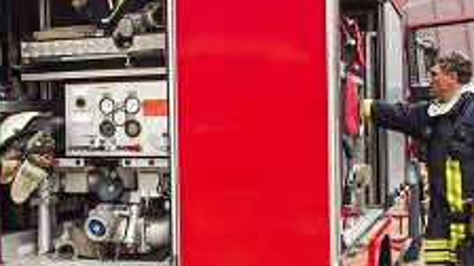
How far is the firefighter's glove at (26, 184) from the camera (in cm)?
357.6
